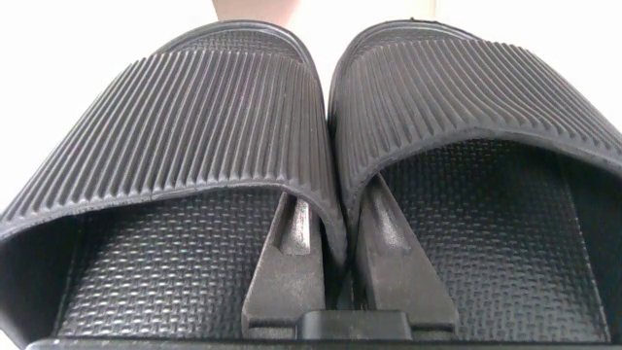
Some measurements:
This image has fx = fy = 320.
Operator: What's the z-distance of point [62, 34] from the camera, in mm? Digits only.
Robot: 330
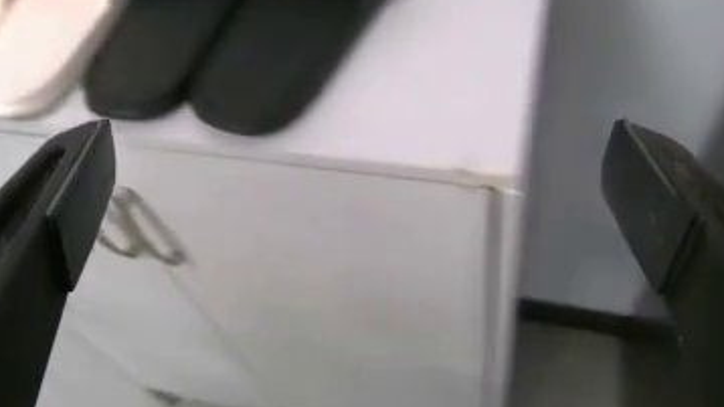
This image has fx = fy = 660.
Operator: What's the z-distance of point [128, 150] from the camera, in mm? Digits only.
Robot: 427
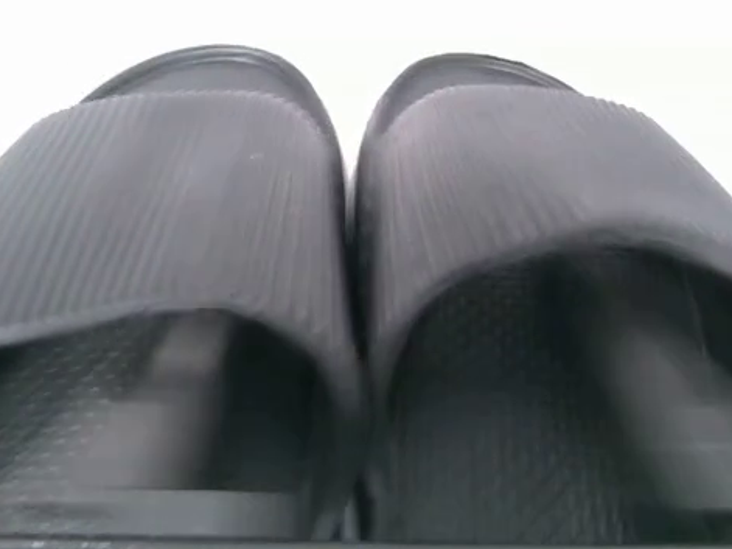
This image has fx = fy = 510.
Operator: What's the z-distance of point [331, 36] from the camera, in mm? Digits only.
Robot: 213
